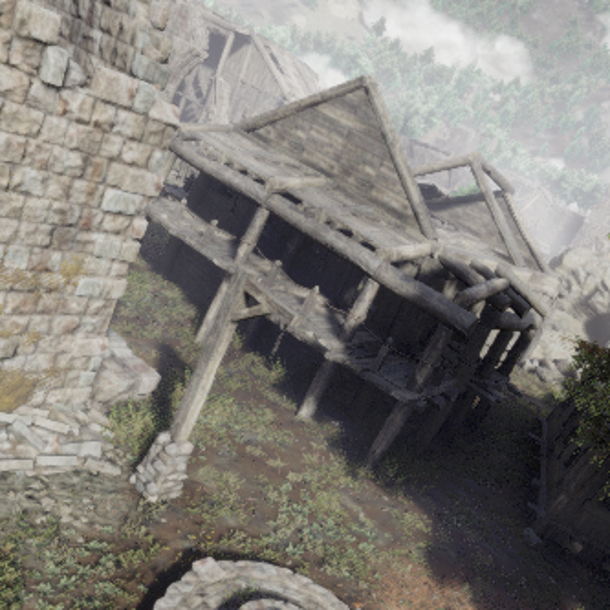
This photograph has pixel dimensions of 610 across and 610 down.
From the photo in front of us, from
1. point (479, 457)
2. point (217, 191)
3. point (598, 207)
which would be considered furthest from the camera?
point (598, 207)

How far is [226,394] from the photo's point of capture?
49.6 feet

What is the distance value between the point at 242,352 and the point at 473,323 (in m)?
8.03

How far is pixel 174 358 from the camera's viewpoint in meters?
16.9

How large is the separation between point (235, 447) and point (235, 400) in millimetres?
2396

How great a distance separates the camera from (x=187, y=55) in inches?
1341

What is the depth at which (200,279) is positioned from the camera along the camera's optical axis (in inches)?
849

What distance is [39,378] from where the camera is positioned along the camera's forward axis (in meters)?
11.0

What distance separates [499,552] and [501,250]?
17142mm

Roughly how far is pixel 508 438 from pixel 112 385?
14527 millimetres

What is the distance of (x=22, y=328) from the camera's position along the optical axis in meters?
10.2

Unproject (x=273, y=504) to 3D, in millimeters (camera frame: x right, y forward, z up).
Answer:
(-672, 12183, -4355)

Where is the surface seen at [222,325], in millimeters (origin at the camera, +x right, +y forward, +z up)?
(-1416, 10110, -403)

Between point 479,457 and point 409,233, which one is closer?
point 409,233

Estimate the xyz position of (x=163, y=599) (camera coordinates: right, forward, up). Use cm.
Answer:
(-207, 805, -434)

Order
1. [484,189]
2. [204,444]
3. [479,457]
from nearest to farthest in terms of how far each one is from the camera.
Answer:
1. [204,444]
2. [479,457]
3. [484,189]

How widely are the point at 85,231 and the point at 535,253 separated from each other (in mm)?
23755

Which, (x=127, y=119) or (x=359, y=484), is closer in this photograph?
(x=127, y=119)

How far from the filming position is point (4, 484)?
9.81 metres

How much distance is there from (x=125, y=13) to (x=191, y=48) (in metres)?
24.6

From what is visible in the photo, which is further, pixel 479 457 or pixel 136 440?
pixel 479 457

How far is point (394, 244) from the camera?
16390 millimetres

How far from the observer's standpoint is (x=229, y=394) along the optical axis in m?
16.1
